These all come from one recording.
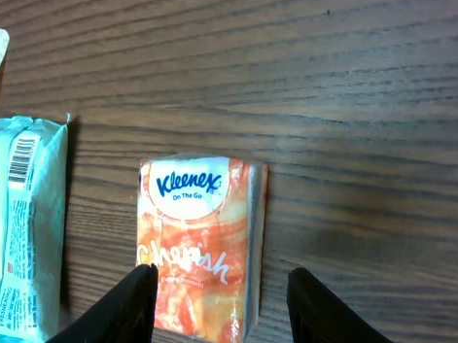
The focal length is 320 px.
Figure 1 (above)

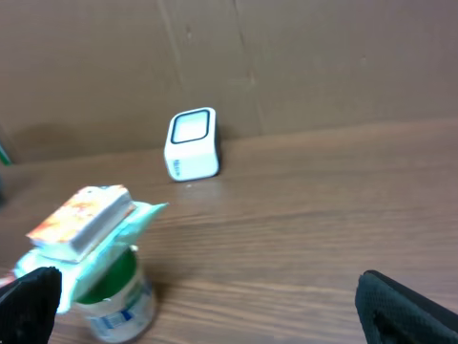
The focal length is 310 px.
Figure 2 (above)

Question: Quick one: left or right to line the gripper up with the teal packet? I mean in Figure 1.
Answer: Left.

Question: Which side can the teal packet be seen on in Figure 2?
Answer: Left.

